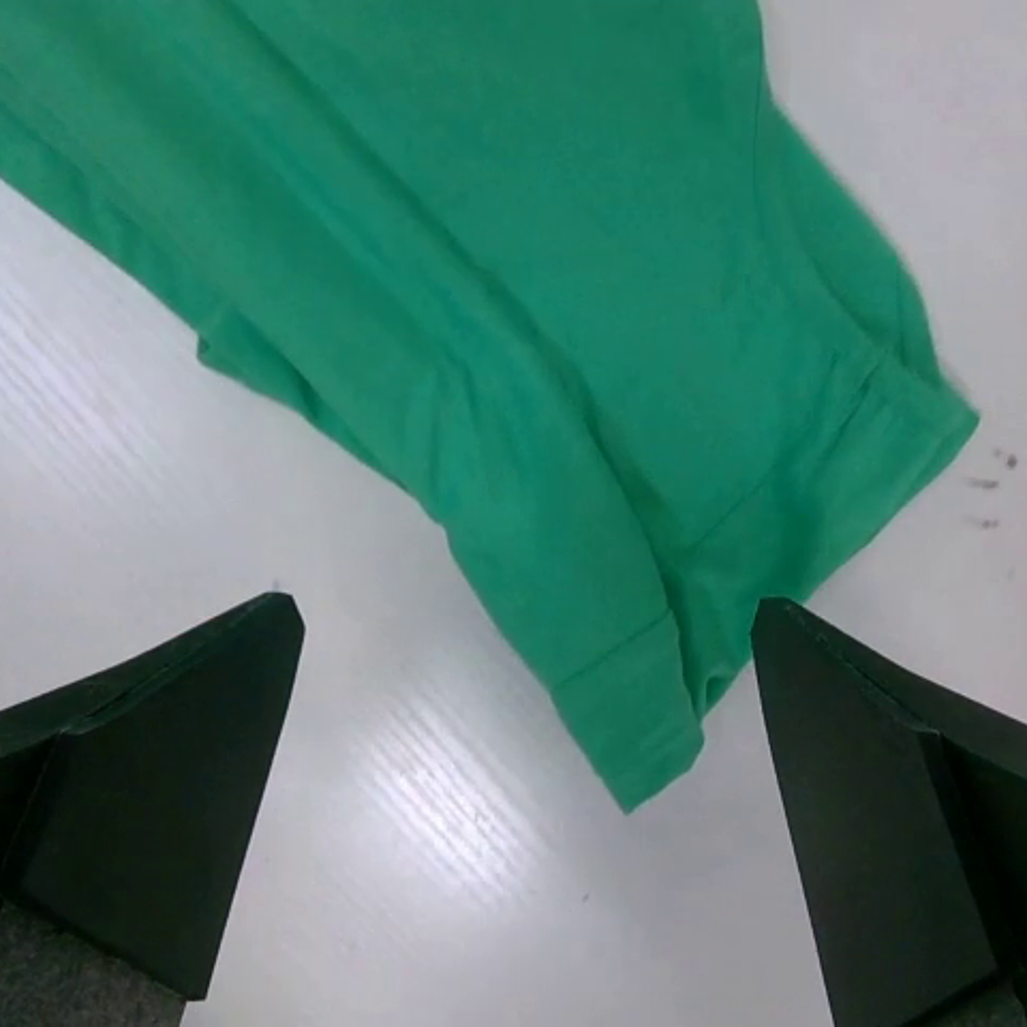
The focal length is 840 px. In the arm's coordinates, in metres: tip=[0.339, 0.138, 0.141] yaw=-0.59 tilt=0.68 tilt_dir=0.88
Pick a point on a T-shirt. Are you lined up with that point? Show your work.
T-shirt: pixel (529, 244)
Going straight down, the gripper lands at: (510, 503)
Gap right in the picture ≈ 0.006 m
Gap up in the picture ≈ 0.075 m
Picture right, in the arm's axes = (cos(yaw), sin(yaw)) = (cos(-0.59), sin(-0.59)) = (0.831, -0.556)
Picture up, in the arm's axes = (-sin(yaw), cos(yaw)) = (0.556, 0.831)
Move = gap right × picture right + gap up × picture up = 0.006 × (0.831, -0.556) + 0.075 × (0.556, 0.831) = (0.047, 0.059) m
Goal = tip + move = (0.339, 0.138) + (0.047, 0.059) = (0.386, 0.197) m
Distance to move = √(0.047² + 0.059²) = 0.075 m
Lined up (within 0.02 m)? 0.075 ≥ 0.02, so no
